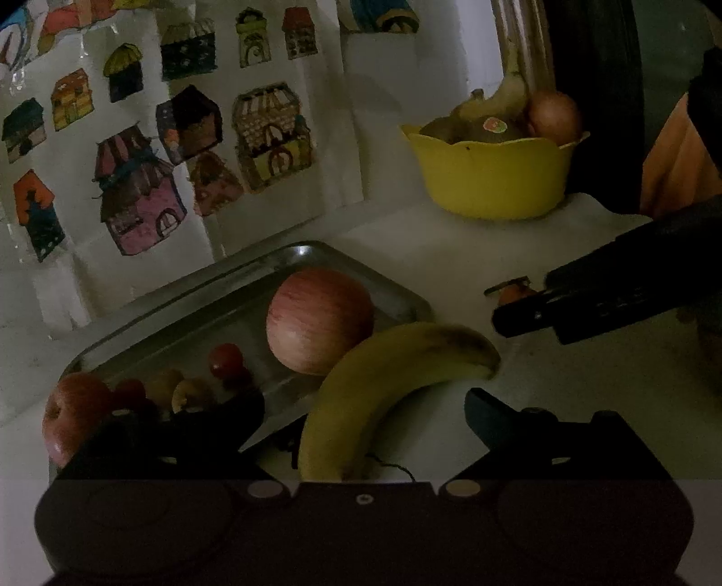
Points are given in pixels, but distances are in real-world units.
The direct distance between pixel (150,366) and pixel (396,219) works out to 0.310 meters.
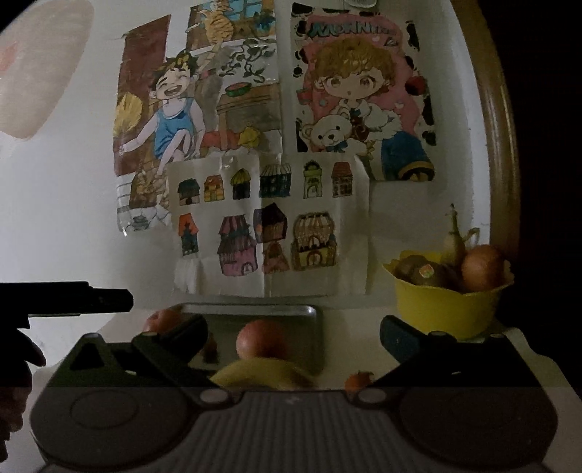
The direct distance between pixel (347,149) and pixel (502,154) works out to 0.279 meters.
